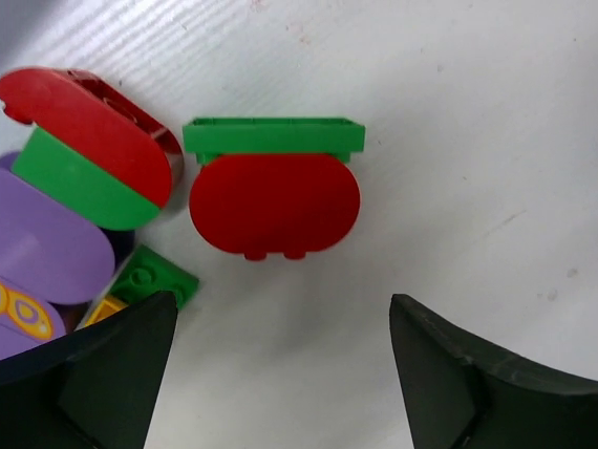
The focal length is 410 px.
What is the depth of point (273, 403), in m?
0.23
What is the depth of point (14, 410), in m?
0.07
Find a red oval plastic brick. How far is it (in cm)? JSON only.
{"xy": [274, 202], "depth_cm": 15.2}
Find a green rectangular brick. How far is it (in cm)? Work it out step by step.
Pixel: (274, 136)
Endpoints: (184, 141), (364, 140)
Span in the image = √((364 - 184)² + (141 - 140)²) = 180 px
Actual span ≈ 6.3 cm
Distance = focal length × actual span / span in the image = 410 × 6.3 / 180 = 14.3 cm
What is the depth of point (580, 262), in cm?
21.4
